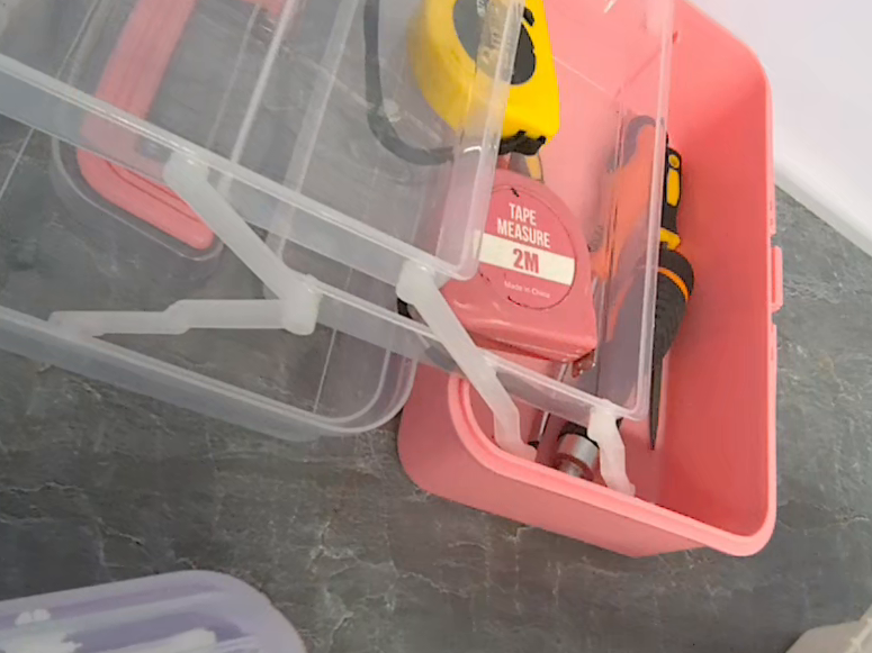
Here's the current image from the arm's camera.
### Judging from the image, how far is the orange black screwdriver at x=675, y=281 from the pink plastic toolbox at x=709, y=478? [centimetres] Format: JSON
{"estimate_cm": 9.6}

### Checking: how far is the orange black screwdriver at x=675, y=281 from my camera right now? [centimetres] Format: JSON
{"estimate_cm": 38.5}

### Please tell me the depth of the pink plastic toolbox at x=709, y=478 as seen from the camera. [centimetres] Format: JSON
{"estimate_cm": 35.4}

